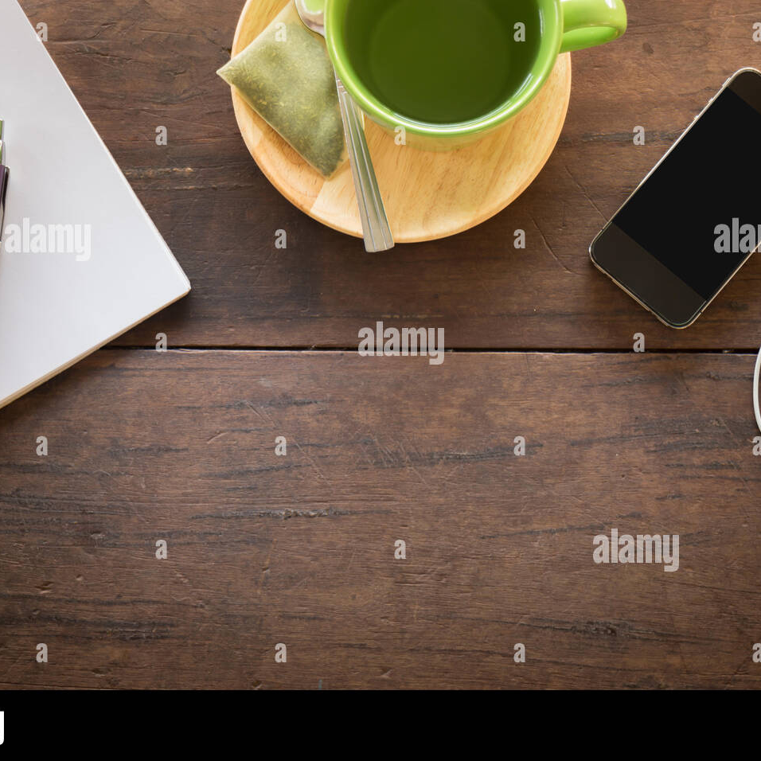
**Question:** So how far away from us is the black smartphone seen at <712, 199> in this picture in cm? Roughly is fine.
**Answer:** Roughly 43 centimetres.

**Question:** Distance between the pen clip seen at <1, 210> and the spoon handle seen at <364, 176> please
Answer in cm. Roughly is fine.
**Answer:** approx 18 centimetres

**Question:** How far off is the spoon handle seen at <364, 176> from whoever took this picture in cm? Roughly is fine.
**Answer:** 38 centimetres or so.

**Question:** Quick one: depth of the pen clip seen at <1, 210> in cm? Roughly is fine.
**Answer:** Maybe 42 centimetres.

